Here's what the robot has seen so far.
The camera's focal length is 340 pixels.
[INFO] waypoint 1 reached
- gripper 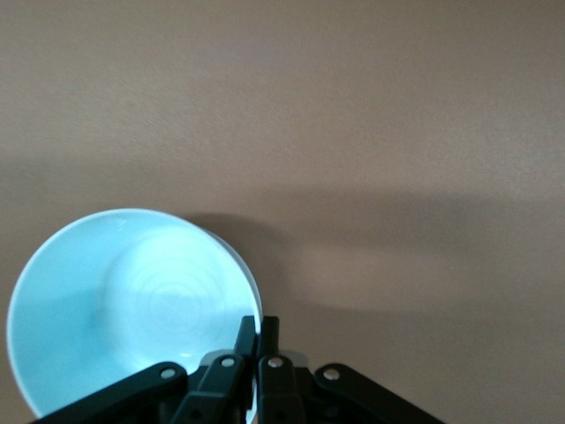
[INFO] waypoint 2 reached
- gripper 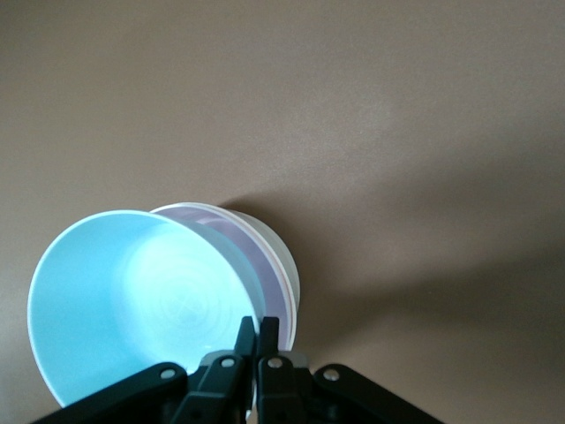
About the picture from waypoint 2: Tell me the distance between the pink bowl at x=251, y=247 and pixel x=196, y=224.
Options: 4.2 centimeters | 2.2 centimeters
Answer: 4.2 centimeters
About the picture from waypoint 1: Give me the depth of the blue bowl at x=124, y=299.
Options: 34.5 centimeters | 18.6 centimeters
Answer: 18.6 centimeters
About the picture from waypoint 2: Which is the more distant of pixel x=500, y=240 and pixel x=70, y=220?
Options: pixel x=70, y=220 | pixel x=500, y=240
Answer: pixel x=70, y=220
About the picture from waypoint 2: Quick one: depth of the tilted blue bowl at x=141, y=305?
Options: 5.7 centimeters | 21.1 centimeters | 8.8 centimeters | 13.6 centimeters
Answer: 21.1 centimeters
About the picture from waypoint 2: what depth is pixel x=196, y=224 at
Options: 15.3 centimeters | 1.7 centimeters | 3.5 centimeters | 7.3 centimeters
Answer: 15.3 centimeters
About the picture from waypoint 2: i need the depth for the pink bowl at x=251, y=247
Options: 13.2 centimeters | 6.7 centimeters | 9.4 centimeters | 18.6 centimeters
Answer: 18.6 centimeters
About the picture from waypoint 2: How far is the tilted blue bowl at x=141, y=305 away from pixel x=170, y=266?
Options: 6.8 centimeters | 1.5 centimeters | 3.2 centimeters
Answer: 3.2 centimeters
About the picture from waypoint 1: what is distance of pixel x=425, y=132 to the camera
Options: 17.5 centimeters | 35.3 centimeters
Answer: 17.5 centimeters
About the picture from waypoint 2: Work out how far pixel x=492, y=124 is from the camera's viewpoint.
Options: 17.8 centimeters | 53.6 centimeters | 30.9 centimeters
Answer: 17.8 centimeters
